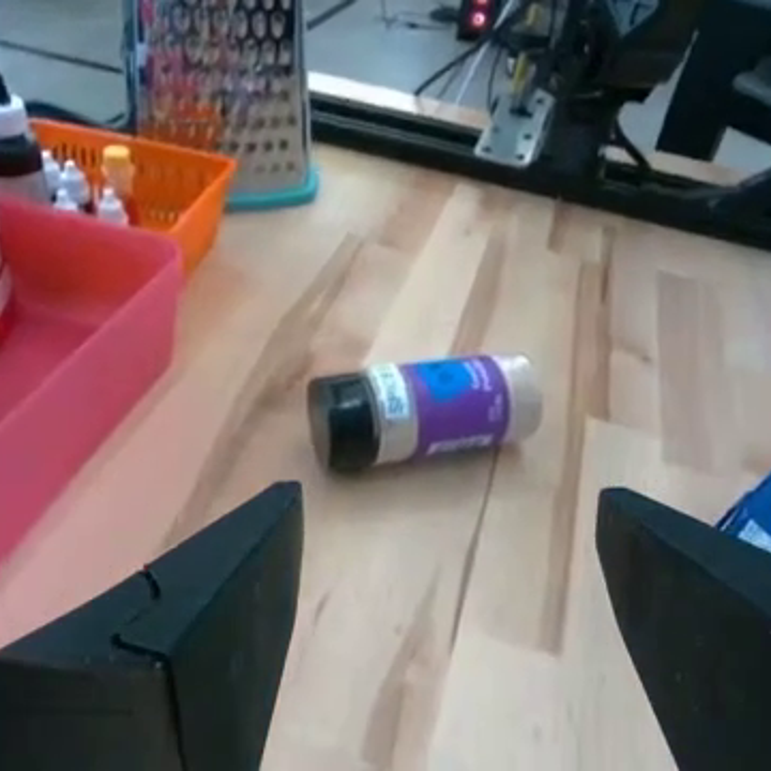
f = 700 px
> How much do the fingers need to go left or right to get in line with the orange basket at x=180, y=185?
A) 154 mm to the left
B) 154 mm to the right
A)
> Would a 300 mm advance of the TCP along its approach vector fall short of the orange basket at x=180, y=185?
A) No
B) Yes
B)
